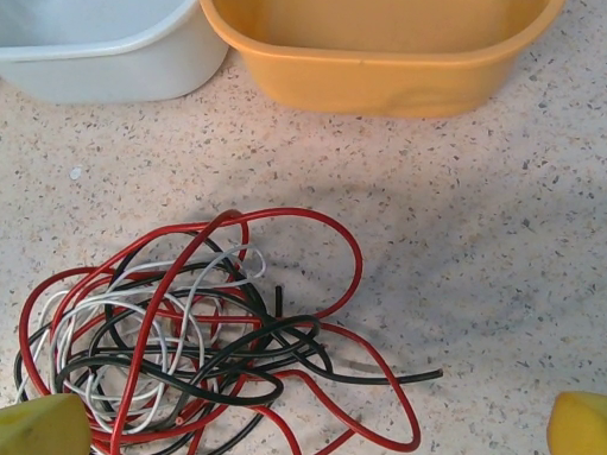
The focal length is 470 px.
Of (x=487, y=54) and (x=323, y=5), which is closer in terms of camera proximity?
(x=487, y=54)

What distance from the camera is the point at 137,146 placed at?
0.279 meters

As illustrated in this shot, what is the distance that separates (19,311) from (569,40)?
1.112ft

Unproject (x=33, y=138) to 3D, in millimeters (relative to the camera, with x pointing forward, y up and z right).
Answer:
(293, 56, -168)

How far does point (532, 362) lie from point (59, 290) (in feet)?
0.800

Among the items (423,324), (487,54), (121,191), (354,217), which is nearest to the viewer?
(487,54)

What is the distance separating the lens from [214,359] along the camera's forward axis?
0.204 m

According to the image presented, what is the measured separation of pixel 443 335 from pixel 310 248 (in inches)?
3.07

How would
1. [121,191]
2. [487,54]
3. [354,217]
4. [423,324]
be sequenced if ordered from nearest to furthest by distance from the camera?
[487,54], [423,324], [354,217], [121,191]

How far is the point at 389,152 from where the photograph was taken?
0.252 metres

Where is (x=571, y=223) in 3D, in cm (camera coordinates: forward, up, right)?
(22.4, 0.2, 13.1)

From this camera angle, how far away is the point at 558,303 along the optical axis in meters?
0.213

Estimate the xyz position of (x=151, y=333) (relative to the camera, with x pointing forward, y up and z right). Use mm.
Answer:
(228, -52, -75)

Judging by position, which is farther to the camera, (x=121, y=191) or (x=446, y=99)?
(x=121, y=191)

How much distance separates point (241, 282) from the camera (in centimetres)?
21.9

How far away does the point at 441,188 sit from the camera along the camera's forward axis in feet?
0.789

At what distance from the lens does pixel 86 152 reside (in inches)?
11.16

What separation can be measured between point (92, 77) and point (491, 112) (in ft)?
0.700

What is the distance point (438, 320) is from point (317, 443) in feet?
0.265

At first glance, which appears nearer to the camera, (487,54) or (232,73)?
(487,54)

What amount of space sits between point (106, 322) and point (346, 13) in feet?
0.719

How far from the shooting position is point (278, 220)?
249mm

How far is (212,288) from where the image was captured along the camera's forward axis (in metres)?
0.225
